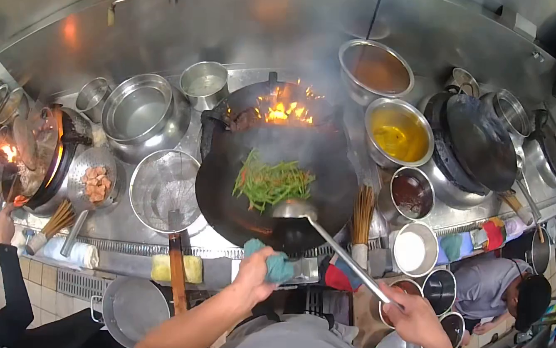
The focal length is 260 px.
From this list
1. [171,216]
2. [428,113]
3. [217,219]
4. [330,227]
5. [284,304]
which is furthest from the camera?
[284,304]

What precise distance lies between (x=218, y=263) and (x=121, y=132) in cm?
67.6

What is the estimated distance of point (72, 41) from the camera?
108.7cm

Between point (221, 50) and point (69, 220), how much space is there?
1.021 meters

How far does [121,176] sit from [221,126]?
472mm

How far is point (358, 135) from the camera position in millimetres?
981

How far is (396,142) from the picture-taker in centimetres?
84.7

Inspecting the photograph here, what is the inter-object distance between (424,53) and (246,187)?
3.746 feet

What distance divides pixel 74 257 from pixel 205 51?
40.71 inches

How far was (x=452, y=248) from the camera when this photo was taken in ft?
2.301

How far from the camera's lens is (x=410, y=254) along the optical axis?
697 mm

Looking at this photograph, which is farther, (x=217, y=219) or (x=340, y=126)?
(x=340, y=126)

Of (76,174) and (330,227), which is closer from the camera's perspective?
(330,227)

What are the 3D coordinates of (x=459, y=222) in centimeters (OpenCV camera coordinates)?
(75.6, 20.7, 85.6)

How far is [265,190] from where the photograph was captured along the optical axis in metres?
0.759

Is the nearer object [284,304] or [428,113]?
[428,113]

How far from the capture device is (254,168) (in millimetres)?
788

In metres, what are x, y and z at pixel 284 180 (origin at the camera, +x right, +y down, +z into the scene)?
(0.018, 0.020, 0.778)

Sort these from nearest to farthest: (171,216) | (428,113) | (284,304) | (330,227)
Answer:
(330,227)
(171,216)
(428,113)
(284,304)

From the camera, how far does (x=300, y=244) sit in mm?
697

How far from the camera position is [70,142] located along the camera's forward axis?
2.607 feet

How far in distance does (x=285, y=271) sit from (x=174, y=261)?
38.4cm

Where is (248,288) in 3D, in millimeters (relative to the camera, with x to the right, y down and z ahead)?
(-50, 205, 422)
